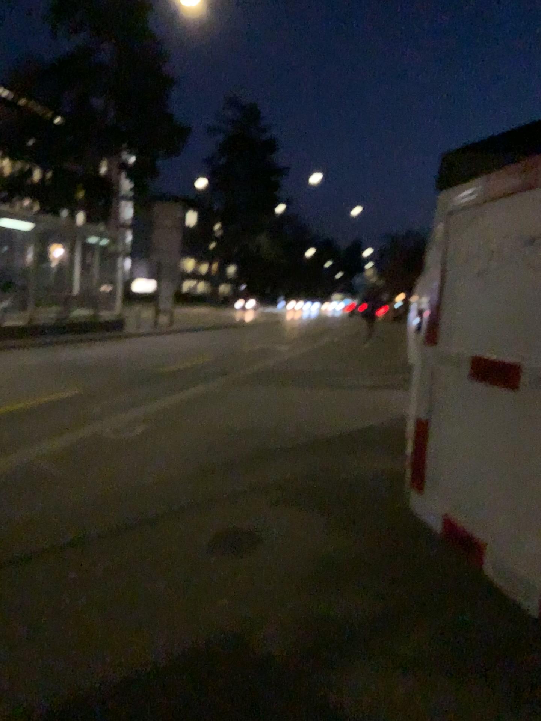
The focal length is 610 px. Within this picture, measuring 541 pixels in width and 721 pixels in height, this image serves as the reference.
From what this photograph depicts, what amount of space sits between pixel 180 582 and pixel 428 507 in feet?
5.82

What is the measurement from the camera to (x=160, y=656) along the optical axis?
2.27 meters

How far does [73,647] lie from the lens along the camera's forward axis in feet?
7.47

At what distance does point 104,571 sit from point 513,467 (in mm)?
2036

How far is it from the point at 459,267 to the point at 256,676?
8.20 feet

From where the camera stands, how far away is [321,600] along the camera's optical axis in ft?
9.12

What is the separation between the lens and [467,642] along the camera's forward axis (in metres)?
2.51

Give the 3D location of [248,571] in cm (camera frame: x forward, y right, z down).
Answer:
(302, -11, 109)

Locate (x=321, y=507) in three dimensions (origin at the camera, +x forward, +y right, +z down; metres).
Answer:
(4.06, 0.35, 1.04)

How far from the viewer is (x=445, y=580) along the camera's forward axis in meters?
3.06

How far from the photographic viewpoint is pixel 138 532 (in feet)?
11.2

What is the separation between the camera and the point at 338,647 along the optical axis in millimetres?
2400

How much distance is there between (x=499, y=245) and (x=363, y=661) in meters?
2.15

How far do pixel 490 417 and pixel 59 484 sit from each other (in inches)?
112

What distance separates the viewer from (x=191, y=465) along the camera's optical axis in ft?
15.8

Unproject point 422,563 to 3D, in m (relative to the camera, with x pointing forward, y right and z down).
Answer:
(3.24, 0.82, 1.13)

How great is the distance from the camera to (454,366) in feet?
11.9
